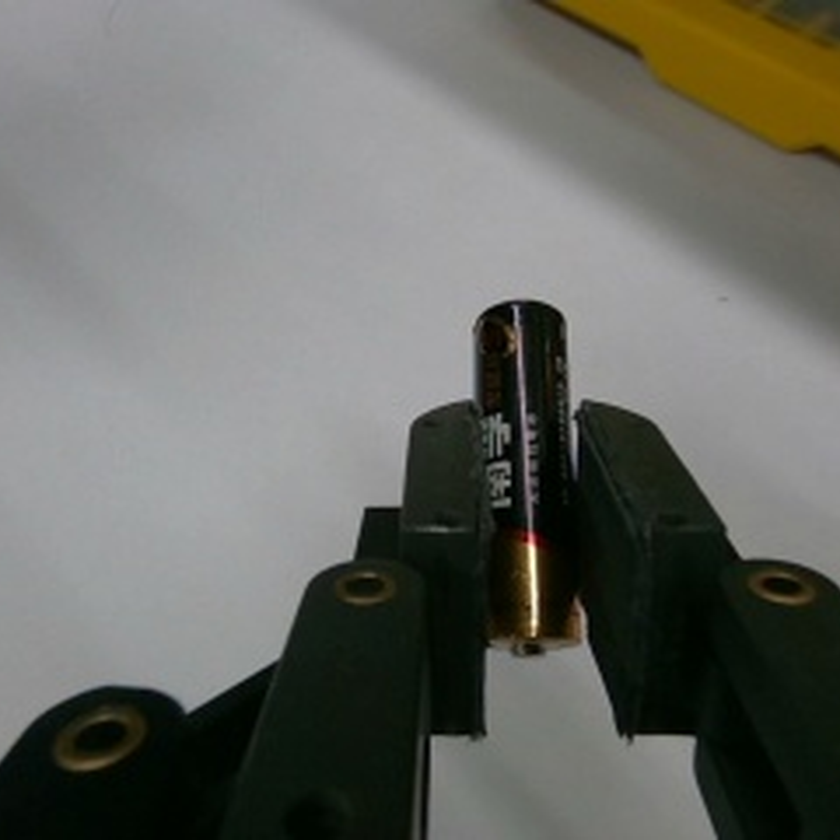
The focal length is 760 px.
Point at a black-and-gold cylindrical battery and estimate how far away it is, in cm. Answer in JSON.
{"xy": [519, 327], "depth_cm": 9.1}
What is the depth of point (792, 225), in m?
0.204
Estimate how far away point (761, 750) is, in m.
0.063
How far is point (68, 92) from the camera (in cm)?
25.8
